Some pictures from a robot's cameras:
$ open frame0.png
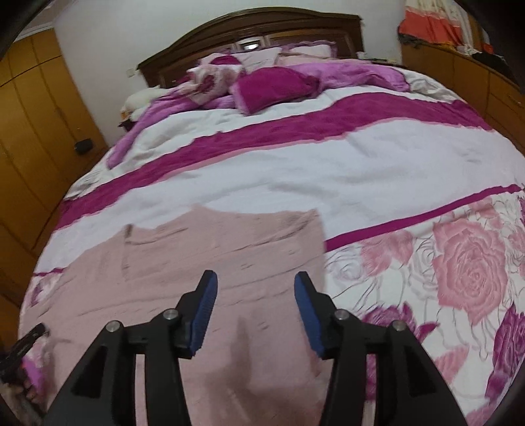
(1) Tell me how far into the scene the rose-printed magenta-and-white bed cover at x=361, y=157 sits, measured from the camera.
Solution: 10.0 inches
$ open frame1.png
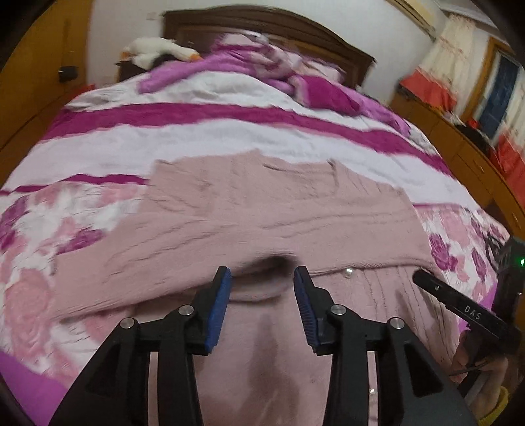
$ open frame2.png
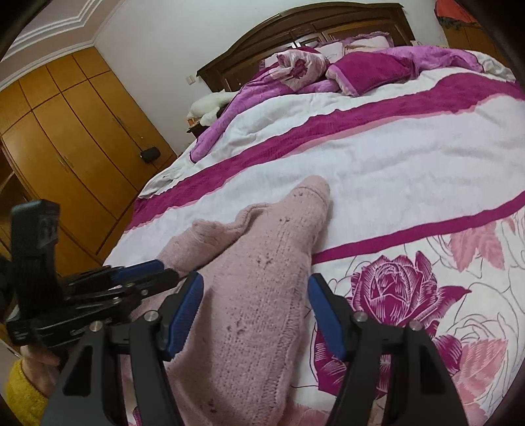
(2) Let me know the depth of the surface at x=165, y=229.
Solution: 16.0 inches
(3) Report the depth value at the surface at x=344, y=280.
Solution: 5.6 inches
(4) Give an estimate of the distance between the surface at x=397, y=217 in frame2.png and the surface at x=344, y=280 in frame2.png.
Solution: 3.0 inches
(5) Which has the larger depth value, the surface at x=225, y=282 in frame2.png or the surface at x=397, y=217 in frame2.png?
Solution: The surface at x=397, y=217 in frame2.png
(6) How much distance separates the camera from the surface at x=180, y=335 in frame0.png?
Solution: 2.7 inches
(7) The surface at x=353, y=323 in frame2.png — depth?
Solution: 2.6 inches
